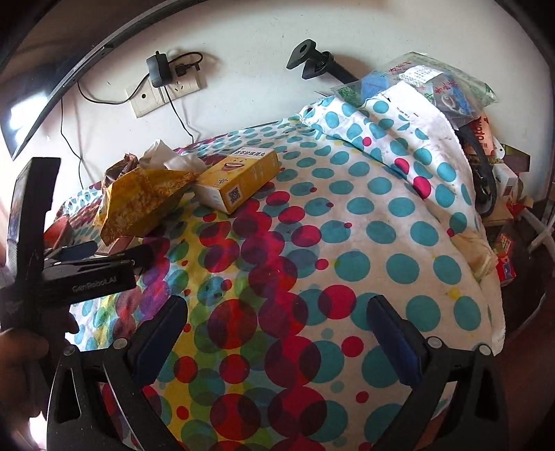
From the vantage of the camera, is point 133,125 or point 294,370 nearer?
point 294,370

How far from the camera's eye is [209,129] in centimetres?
42.1

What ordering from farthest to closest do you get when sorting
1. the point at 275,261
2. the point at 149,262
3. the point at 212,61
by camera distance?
the point at 212,61 > the point at 149,262 > the point at 275,261

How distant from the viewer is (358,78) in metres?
0.339

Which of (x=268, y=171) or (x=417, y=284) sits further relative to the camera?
(x=268, y=171)

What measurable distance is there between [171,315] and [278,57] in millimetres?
458

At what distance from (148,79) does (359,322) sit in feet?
1.773

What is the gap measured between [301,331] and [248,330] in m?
0.032

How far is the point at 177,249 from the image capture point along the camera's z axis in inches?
7.32

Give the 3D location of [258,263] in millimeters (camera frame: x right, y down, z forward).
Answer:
(-13, 20, 155)

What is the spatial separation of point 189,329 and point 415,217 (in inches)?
7.53

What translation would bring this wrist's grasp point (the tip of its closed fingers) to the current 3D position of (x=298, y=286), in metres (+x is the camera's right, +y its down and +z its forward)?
(0.013, -0.003, 0.007)

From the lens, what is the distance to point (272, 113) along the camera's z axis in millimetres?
405

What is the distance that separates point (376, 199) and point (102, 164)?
25.76 inches

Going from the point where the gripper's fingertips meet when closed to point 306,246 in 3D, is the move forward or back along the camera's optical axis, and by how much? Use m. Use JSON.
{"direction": "forward", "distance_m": 0.029}

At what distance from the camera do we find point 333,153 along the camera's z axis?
0.808ft

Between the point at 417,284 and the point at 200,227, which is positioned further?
the point at 200,227

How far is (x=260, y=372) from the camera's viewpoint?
0.101 metres

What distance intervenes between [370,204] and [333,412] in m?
0.161

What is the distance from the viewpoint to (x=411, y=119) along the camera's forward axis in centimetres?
20.7

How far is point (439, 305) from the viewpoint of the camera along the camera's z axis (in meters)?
0.100

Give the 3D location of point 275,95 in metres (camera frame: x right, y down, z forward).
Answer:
(-0.002, -0.292, 0.378)

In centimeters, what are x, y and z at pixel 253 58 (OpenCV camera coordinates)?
(-4.6, -35.4, 31.6)

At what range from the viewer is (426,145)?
0.189 metres

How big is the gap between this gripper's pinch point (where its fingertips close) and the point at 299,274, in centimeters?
2.1

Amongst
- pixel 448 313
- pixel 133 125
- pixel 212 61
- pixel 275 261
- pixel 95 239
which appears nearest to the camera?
pixel 448 313

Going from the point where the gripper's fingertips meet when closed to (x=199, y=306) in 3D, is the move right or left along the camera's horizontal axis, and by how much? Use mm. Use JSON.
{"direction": "left", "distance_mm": 56}
